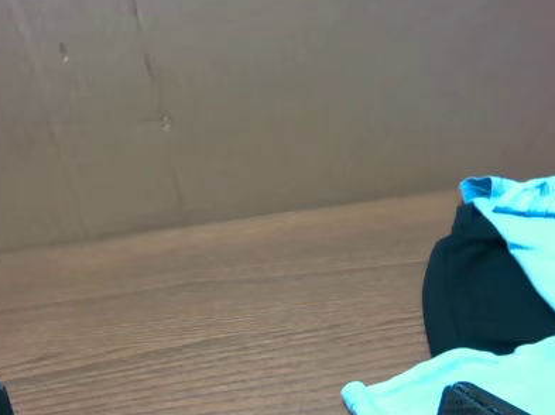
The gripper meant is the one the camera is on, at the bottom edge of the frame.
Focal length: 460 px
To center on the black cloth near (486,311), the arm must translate right.
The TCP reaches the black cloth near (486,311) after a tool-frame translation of 0.212 m right, 0.137 m down and 0.242 m forward.
